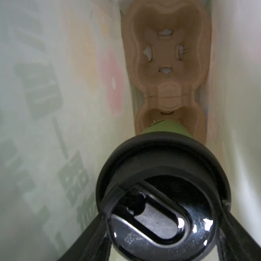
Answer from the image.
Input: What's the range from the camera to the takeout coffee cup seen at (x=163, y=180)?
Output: 7.5 cm
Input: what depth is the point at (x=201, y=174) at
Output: 7.2 cm
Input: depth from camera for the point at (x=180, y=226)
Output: 7.5 cm
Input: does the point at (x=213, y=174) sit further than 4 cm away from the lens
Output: yes
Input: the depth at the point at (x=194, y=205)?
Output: 7.2 cm
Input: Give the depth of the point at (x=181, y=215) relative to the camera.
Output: 7.3 cm
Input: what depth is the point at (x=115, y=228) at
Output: 8.5 cm
